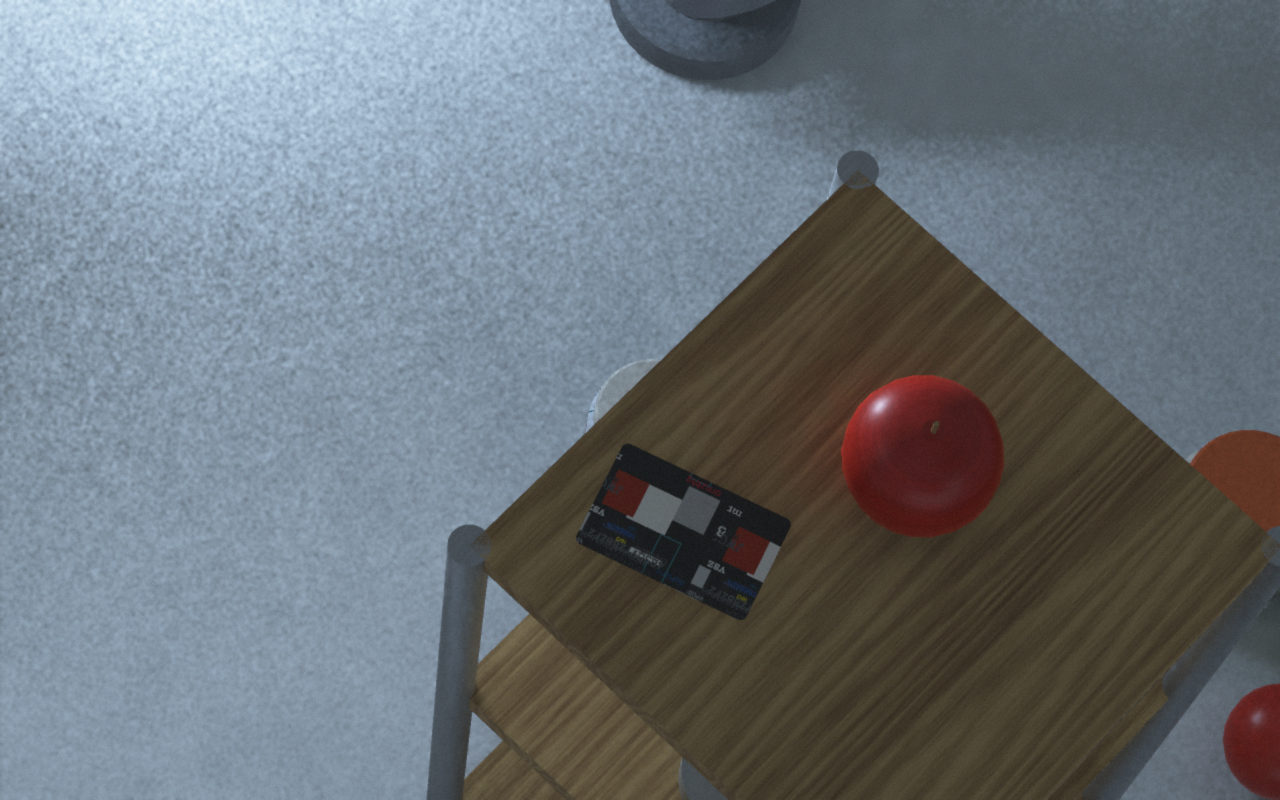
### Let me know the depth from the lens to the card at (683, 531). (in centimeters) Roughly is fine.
177

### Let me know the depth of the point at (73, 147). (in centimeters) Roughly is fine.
234

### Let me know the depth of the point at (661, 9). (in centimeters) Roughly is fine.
236

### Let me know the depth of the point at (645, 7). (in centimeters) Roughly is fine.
236

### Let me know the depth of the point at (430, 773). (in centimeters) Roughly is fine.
213

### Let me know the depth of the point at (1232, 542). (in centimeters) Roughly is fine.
179

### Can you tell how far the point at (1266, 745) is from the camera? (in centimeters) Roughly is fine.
220

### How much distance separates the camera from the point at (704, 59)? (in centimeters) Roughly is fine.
235

